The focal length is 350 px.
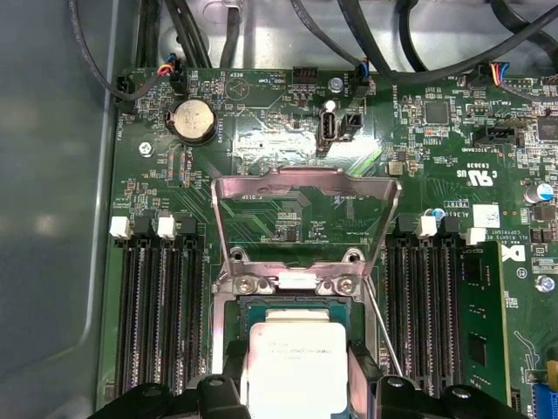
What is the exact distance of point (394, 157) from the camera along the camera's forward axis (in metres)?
0.17

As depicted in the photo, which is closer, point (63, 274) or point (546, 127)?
point (63, 274)

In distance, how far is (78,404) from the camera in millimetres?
146

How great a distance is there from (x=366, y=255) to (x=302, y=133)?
68 millimetres

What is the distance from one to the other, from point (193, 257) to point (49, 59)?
0.316 feet

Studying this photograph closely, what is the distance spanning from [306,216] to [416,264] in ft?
0.18

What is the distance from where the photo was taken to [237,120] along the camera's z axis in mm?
174

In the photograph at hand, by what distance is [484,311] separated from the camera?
14.1 cm

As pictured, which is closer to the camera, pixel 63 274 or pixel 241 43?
pixel 63 274

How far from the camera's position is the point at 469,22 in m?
0.20

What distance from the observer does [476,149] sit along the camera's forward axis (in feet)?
0.57

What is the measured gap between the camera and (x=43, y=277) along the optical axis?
0.12 meters

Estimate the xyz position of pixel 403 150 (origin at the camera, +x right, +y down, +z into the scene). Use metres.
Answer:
(0.063, -0.031, 0.173)

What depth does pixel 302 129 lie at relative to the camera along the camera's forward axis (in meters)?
0.17

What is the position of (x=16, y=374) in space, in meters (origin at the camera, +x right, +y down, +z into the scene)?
(-0.085, 0.052, 0.111)

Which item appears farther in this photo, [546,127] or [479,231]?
[546,127]

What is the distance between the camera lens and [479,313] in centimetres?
14.5

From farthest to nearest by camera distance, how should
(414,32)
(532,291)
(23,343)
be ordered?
1. (414,32)
2. (532,291)
3. (23,343)

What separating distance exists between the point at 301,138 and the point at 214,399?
0.401 feet

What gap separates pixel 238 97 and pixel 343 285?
0.11 meters

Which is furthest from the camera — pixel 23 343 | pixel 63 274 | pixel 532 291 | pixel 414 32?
pixel 414 32

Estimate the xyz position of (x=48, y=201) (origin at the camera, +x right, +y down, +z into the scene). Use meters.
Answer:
(-0.084, -0.004, 0.126)

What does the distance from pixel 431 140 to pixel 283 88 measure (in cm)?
7.9
